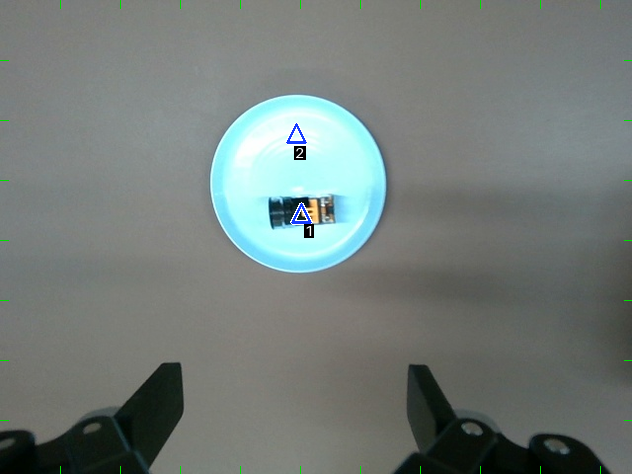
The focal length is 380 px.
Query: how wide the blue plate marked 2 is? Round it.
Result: 7 in, roughly.
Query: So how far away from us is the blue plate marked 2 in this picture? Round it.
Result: It's about 16 in away.
